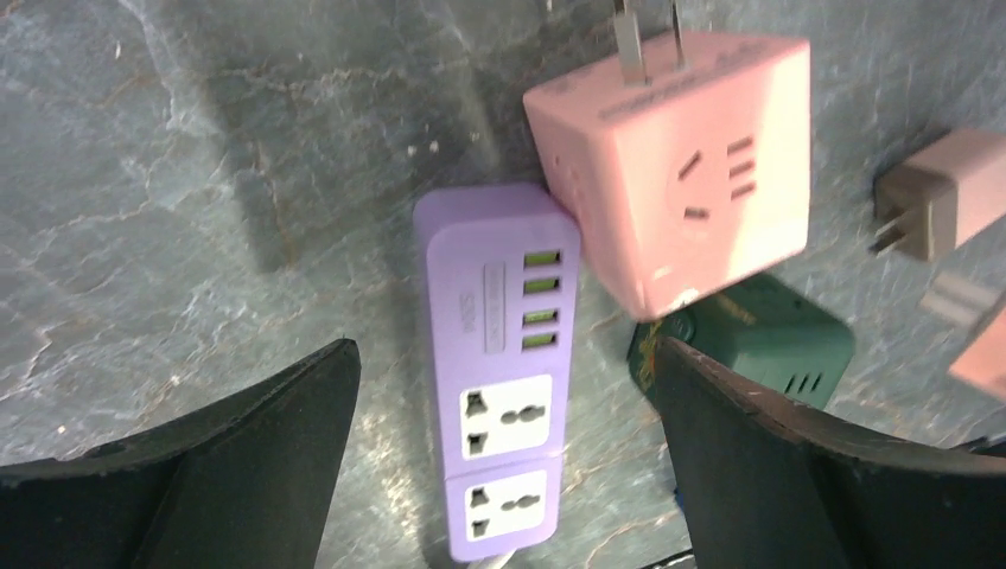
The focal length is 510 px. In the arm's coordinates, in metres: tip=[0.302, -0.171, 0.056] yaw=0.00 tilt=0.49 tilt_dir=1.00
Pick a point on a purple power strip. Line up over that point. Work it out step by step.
Purple power strip: pixel (497, 234)
Spot straight below the gripper: (489, 318)
Error right in the image: about 0.004 m
Error up in the image: about 0.029 m
Image right, in the arm's axes = (cos(yaw), sin(yaw)) = (cos(0.00), sin(0.00)) = (1.000, 0.000)
Image up, in the arm's axes = (-sin(yaw), cos(yaw)) = (0.000, 1.000)
Move = error right * image right + error up * image up = 0.004 * (1.000, 0.000) + 0.029 * (0.000, 1.000) = (0.004, 0.029) m
Goal = tip + move = (0.302, -0.171) + (0.004, 0.029) = (0.306, -0.142) m
Distance to move = sqrt(0.004^2 + 0.029^2) = 0.029 m
Lined up already (within 0.02 m)? 0.029 >= 0.02, so no
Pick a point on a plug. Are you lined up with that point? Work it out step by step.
Plug: pixel (941, 192)
Spot straight below the gripper: (489, 318)
Error right in the image: about 0.189 m
Error up in the image: about 0.024 m
Image right, in the arm's axes = (cos(yaw), sin(yaw)) = (cos(0.00), sin(0.00)) = (1.000, 0.000)
Image up, in the arm's axes = (-sin(yaw), cos(yaw)) = (0.000, 1.000)
Move = error right * image right + error up * image up = 0.189 * (1.000, 0.000) + 0.024 * (0.000, 1.000) = (0.189, 0.024) m
Goal = tip + move = (0.302, -0.171) + (0.189, 0.024) = (0.491, -0.147) m
Distance to move = sqrt(0.189^2 + 0.024^2) = 0.191 m
Lined up (within 0.02 m)? 0.191 >= 0.02, so no
